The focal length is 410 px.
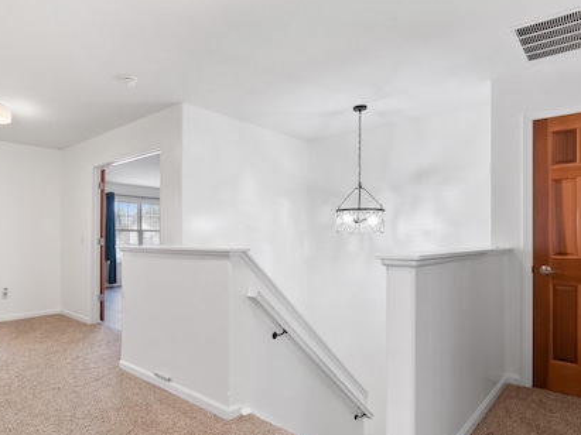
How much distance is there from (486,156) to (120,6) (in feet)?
11.7

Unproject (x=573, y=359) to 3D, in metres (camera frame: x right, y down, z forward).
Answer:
(1.98, 1.03, 3.24)

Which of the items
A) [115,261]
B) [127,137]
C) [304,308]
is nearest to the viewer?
[127,137]

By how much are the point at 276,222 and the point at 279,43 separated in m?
2.53

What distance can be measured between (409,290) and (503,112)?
94.9 inches

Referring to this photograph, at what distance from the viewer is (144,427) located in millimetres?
2258

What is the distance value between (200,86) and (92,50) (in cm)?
99

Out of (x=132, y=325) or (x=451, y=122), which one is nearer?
(x=132, y=325)

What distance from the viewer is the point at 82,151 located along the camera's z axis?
5203mm

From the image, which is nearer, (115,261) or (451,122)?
(451,122)

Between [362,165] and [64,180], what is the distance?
4077 millimetres

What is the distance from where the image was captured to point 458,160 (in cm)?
453

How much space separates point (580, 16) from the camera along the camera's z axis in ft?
9.09

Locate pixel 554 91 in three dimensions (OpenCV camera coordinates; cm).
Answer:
(190, -92, 342)

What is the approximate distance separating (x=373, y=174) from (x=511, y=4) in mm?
2561

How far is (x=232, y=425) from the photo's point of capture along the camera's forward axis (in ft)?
7.72

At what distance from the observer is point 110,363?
11.0 feet

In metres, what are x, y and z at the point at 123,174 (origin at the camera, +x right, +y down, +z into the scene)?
(-3.41, -0.88, 8.01)

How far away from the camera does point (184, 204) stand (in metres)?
3.88

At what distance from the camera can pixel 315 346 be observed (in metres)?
3.13

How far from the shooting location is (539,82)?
3.49m

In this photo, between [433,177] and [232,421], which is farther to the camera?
[433,177]

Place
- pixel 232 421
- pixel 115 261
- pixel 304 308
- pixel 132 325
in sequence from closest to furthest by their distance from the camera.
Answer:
pixel 232 421, pixel 132 325, pixel 304 308, pixel 115 261
